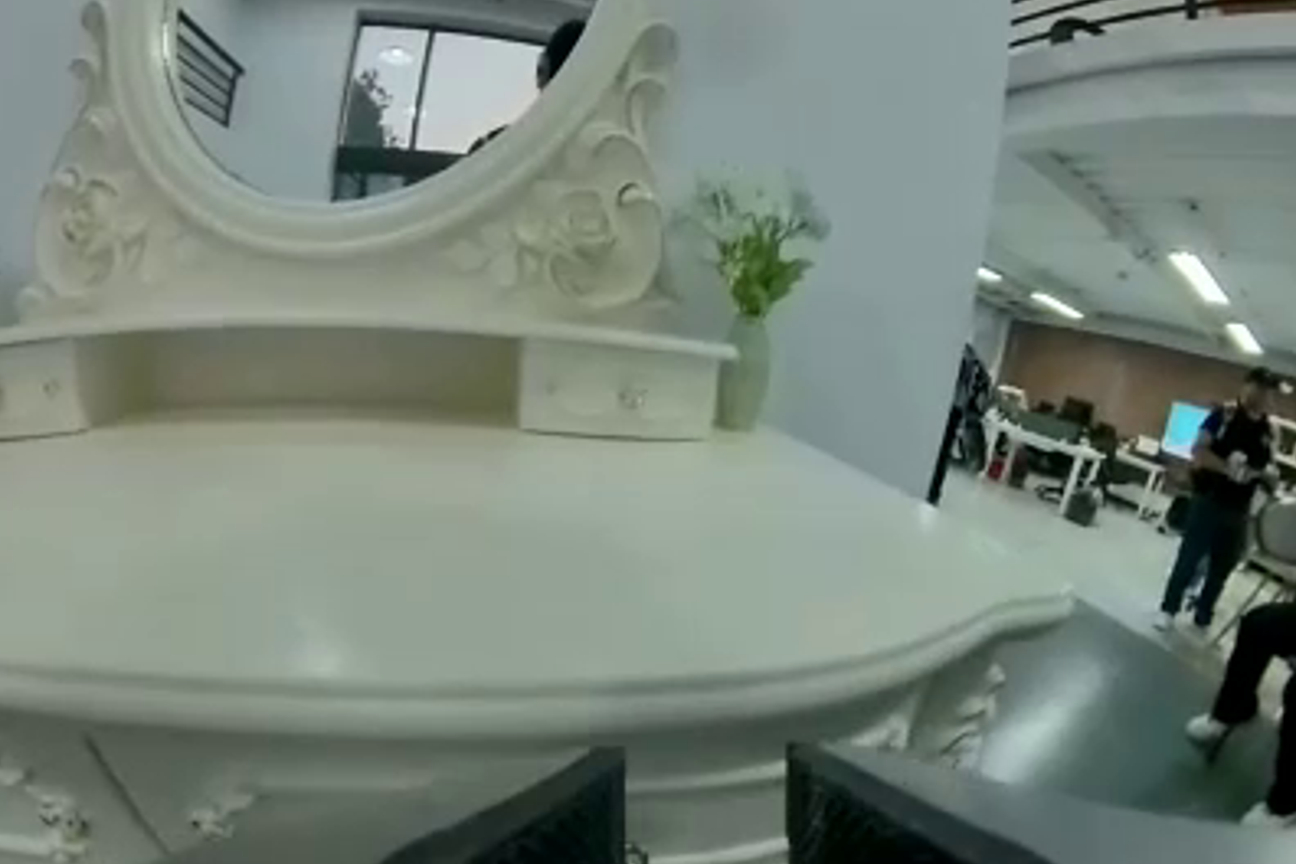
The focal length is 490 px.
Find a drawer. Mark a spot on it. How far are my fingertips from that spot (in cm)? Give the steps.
Where the fingertips would meet: at (740, 725), depth ≈ 11.0 cm
Drawer: at (574, 391), depth ≈ 38.3 cm
Forward = object depth - fingertip depth = 38.3 - 11.0 = 27.3 cm
Right of the fingertips ≈ -11.5 cm
Down from the fingertips ≈ -14.2 cm
Total distance = sqrt(forward^2 + right^2 + down^2) = sqrt(27.3^2 + (-11.5)^2 + (-14.2)^2) = 32.9 cm
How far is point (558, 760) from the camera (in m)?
0.14
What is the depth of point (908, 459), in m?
0.79
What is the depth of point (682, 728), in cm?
14.6
